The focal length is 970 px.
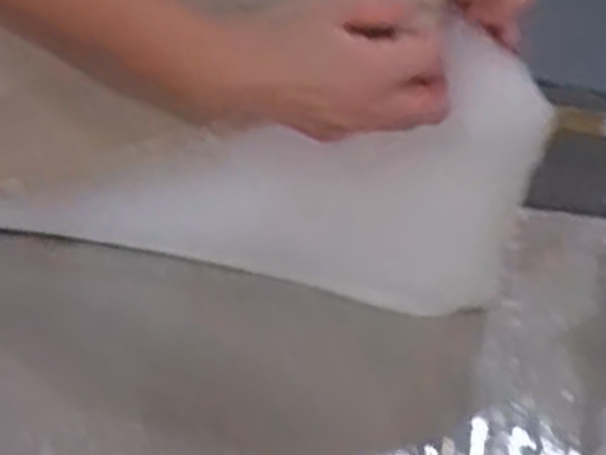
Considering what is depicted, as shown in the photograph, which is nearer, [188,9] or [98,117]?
[188,9]

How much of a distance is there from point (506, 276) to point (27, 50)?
388 millimetres

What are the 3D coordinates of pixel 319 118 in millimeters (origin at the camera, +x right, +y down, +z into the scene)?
(10, -67, 596)

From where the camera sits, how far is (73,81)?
64.6 centimetres

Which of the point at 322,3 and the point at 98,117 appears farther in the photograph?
the point at 98,117

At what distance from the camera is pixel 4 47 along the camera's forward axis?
0.637 m

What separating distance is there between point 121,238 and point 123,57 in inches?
6.74

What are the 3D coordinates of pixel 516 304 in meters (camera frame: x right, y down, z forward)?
(0.161, 0.058, 0.746)

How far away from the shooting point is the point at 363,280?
0.727 meters

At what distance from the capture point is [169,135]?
65.5cm

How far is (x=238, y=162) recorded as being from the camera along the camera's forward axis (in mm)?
653

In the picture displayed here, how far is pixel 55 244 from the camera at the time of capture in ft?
2.469

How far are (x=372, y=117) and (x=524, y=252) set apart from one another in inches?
9.97

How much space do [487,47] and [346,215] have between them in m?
0.151

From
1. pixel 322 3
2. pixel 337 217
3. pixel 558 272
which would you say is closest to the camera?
pixel 322 3

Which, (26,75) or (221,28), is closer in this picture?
(221,28)

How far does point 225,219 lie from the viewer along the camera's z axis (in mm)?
704

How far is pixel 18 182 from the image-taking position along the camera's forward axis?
714mm

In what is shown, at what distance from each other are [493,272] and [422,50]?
222 mm

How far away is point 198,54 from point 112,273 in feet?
0.757

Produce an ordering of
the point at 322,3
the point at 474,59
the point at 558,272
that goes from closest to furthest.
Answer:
the point at 322,3 → the point at 474,59 → the point at 558,272

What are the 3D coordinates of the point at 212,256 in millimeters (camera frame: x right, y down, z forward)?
(-68, 21, 734)

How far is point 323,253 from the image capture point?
28.08 inches
